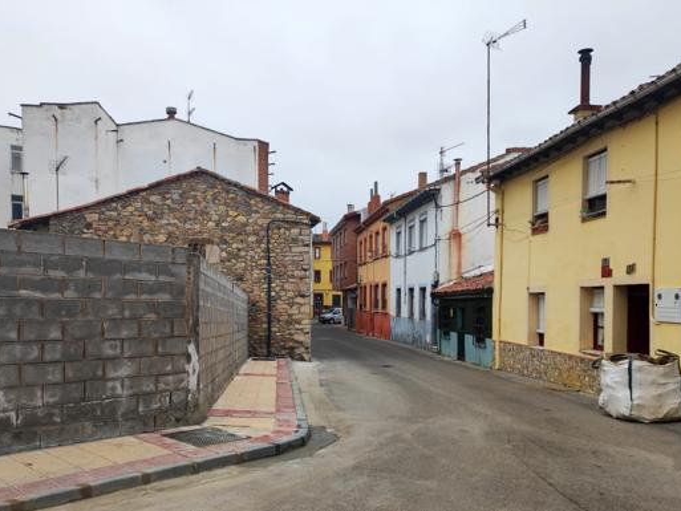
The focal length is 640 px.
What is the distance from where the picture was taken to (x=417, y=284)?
29.3m

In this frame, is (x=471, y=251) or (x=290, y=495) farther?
(x=471, y=251)

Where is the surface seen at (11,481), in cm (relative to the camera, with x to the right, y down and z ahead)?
(-293, 201, 574)

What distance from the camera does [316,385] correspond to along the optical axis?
14.3m

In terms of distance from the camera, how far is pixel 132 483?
19.7 feet

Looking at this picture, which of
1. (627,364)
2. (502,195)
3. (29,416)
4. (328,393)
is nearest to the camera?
(29,416)

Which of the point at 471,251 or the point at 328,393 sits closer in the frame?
the point at 328,393

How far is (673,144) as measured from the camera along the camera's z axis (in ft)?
34.2

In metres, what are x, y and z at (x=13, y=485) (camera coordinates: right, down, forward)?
(-2.85, 2.01, 5.63)

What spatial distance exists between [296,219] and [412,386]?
26.4 feet

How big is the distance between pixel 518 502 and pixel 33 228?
1752 centimetres

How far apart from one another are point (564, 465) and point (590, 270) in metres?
6.92

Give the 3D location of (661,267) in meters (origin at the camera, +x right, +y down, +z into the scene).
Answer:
(5.33, 0.20, 10.61)

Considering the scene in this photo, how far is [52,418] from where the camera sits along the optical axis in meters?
7.00

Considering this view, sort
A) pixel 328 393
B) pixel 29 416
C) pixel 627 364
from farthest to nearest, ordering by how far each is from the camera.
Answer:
pixel 328 393 > pixel 627 364 > pixel 29 416

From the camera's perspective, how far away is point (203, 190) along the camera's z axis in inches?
762

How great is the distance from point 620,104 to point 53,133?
82.2 feet

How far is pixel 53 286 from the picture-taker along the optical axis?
23.1ft

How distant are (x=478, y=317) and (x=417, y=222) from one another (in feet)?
33.5

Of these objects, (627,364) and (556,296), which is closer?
(627,364)

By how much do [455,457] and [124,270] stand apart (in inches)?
176

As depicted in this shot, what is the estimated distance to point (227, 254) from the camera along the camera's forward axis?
65.2 feet

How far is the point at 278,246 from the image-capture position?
20.2 metres
